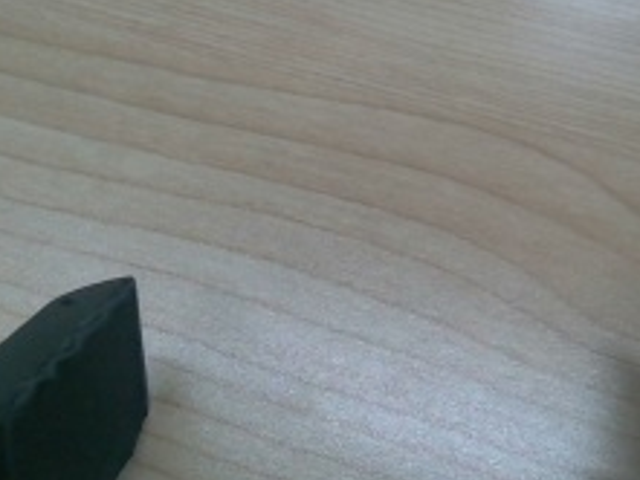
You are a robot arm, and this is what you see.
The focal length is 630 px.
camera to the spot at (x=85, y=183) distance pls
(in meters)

0.126 m

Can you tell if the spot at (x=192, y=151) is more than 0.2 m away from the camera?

no

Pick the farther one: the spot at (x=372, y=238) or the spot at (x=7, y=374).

the spot at (x=372, y=238)

